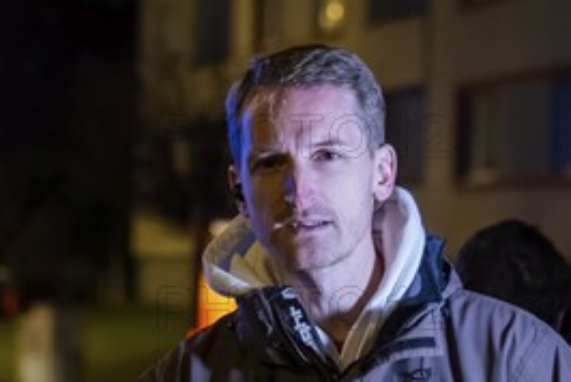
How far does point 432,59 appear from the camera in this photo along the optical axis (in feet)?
66.2

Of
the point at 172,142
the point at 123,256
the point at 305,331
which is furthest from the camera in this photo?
the point at 123,256

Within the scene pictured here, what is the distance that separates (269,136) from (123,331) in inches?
909

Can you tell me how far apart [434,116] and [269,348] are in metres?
17.5

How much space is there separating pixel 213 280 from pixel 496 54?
55.1 ft

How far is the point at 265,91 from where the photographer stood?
251 cm

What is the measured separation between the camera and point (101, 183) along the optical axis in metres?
26.7

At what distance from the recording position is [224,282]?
2.55 metres

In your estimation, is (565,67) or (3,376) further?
(3,376)

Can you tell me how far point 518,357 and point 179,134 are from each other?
19149 millimetres

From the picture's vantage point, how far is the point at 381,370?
234 centimetres

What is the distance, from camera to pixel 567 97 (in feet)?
59.3

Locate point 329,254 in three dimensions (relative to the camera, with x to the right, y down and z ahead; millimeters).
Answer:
(71, 102, 2462)

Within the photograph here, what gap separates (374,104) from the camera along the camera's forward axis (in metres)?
2.56

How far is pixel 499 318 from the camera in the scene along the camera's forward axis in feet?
7.85

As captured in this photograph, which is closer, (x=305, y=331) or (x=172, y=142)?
(x=305, y=331)

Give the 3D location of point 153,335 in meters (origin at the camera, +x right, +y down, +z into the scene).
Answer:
(-2.14, 2.35, 24.97)

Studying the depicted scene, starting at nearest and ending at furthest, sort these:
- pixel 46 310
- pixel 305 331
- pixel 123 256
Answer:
pixel 305 331 < pixel 46 310 < pixel 123 256

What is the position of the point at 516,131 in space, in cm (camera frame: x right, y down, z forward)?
(286, -73, 1886)

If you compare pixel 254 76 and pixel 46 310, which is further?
pixel 46 310

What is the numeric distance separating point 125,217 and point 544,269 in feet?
77.2

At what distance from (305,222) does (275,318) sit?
165mm

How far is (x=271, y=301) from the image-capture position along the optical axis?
2.44 m
